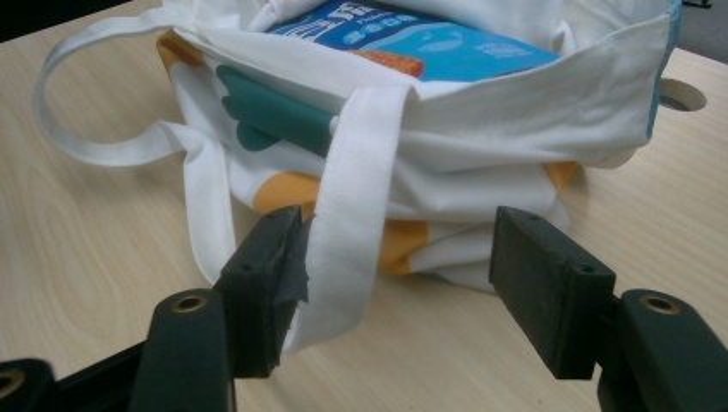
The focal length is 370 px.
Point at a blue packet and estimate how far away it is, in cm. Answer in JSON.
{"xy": [462, 43], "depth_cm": 22.0}
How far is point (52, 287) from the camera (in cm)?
22.9
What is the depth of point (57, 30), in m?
0.426
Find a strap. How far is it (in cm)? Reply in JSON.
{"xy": [356, 198], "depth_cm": 10.3}
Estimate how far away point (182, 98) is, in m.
0.252
